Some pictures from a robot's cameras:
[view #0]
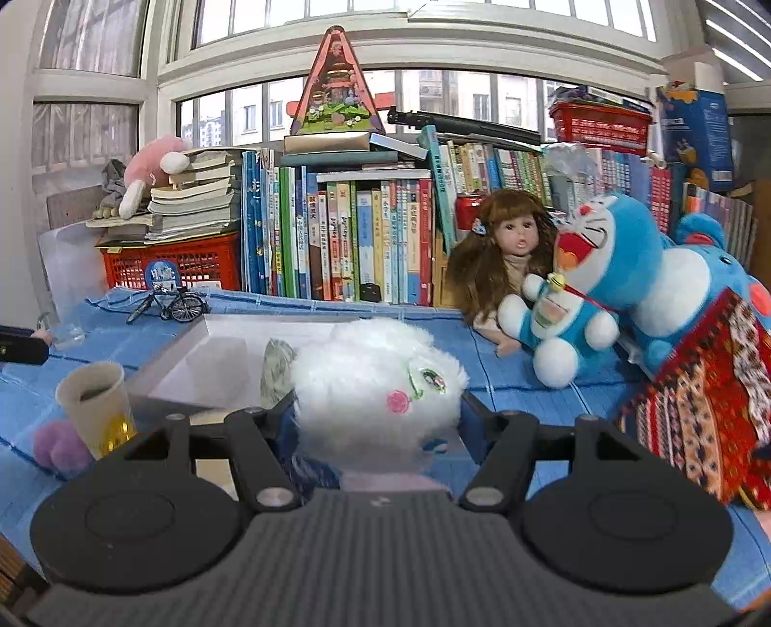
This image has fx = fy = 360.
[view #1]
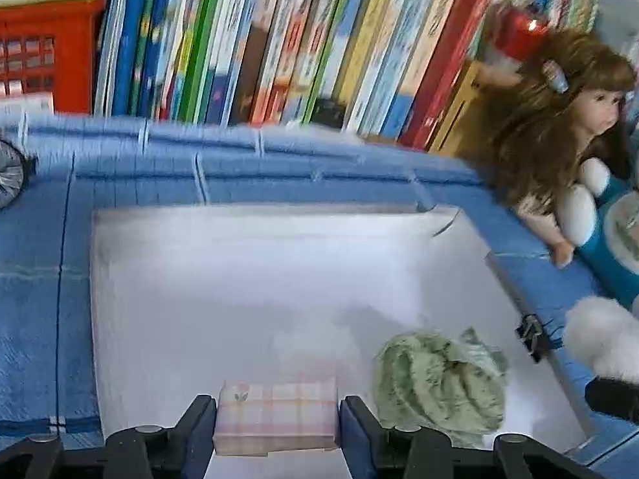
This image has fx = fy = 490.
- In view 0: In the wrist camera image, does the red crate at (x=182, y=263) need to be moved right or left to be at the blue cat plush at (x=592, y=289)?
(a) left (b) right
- (b)
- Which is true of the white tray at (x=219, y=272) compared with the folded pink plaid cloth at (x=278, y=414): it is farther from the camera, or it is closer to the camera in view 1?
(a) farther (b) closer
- (a)
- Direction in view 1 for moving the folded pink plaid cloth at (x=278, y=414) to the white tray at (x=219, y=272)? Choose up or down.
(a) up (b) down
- (a)
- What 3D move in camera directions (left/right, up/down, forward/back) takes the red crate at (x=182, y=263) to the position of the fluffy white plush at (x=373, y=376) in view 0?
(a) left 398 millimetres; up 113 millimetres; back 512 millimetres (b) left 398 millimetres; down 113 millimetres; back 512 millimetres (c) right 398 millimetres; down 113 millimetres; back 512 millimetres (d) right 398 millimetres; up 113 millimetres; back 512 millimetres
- (c)
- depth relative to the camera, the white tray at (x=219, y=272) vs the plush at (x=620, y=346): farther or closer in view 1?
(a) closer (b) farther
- (b)
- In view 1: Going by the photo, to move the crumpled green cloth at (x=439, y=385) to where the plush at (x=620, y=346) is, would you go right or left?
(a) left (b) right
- (b)
